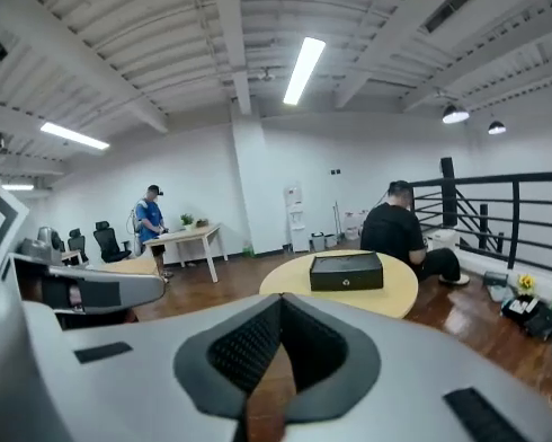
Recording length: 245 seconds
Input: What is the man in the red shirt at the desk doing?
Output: The man standing at the desk is wearing a blue shirt, not a red one, and he seems to be working at something on it.
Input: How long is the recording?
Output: 245 seconds
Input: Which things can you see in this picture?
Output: There are two people, a round table with a dark case, a desk with a potted plant, office chairs, a black railing, ceiling lights and part of a gripper.
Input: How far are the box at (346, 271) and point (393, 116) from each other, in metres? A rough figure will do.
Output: roughly 4.6 metres
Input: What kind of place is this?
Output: An indoor office or workshop with white walls
